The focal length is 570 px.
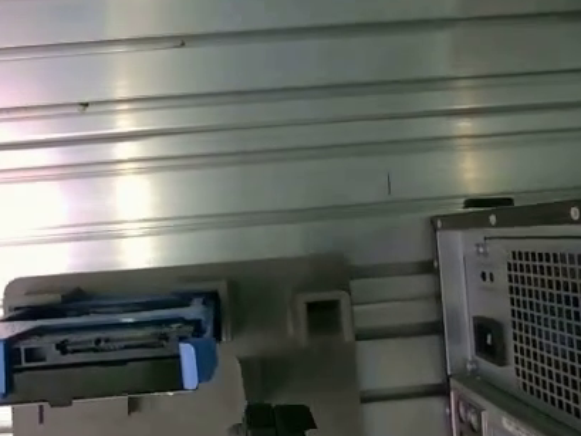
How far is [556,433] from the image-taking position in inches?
10.19

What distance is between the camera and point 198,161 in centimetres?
36.4

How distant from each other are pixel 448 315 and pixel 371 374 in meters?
0.06

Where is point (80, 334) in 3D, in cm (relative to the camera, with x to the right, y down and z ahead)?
(-8.0, 4.4, 20.8)

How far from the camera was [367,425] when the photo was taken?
1.209ft

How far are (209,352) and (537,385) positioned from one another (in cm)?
17.7

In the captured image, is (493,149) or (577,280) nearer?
(577,280)

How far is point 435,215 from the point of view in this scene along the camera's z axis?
379 mm

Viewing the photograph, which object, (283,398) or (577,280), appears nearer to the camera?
(577,280)

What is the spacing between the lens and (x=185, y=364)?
0.20 m

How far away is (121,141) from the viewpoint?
35.9cm

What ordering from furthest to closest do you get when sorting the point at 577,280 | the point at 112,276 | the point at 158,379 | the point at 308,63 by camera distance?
the point at 308,63 > the point at 112,276 > the point at 577,280 > the point at 158,379

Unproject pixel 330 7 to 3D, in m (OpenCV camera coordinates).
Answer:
(0.026, -0.140, 0.377)

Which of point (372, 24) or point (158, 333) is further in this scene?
point (372, 24)

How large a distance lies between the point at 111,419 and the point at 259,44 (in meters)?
0.26

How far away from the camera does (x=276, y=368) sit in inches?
14.08

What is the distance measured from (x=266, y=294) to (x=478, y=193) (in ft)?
0.51

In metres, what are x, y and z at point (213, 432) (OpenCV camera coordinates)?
(-0.048, 0.134, 0.349)

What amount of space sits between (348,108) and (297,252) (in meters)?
0.10

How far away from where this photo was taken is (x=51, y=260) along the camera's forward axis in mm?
350

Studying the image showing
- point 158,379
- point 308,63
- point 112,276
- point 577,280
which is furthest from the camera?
point 308,63

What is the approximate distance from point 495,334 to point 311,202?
0.437ft

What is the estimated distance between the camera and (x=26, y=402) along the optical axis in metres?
0.20
